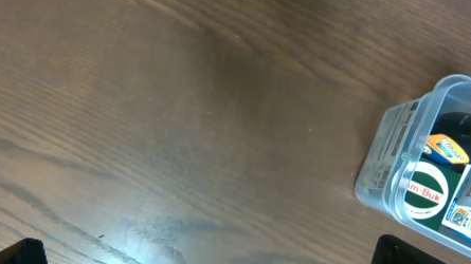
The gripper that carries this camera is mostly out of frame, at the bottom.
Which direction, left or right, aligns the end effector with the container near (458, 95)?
right
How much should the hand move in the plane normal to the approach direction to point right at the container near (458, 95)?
right by 22.0 cm, then down by 2.6 cm
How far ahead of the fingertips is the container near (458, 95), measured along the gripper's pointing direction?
20.5 cm
